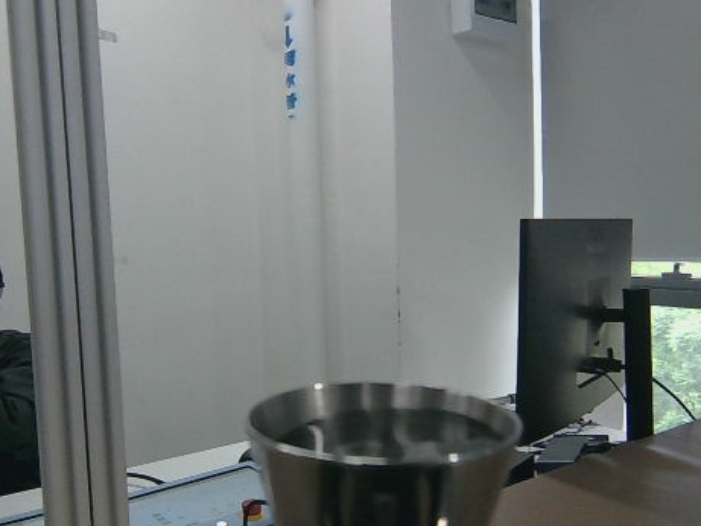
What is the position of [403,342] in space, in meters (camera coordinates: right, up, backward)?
(0.191, -0.288, -2.541)

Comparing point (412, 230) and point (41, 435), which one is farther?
point (412, 230)

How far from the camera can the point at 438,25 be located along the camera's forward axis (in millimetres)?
2640

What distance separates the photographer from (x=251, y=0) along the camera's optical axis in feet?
9.459

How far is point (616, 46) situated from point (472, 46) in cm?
54.2

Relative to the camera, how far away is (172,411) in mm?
2716

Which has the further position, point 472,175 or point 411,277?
point 472,175

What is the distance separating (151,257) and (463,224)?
1193 mm

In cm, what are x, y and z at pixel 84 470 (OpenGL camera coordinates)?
(-21.0, -16.4, -54.4)

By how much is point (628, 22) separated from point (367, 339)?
1.528 metres

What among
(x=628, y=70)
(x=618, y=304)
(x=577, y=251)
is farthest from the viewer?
(x=628, y=70)

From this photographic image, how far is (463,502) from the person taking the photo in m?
0.199

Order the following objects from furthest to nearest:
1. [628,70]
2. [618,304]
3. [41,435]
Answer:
[628,70] > [618,304] > [41,435]

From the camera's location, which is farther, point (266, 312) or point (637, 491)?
point (266, 312)

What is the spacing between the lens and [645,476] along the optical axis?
0.950 metres

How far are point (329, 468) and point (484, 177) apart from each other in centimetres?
268.4

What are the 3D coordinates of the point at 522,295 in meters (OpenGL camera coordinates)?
(0.231, -0.045, -0.964)

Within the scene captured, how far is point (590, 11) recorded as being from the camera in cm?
281.7

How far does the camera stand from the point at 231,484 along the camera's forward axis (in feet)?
3.712

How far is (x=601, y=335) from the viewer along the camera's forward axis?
1.217m

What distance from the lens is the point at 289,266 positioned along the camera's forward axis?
2827mm

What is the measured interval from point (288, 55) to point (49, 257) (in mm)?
2281

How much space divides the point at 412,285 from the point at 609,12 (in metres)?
1.288
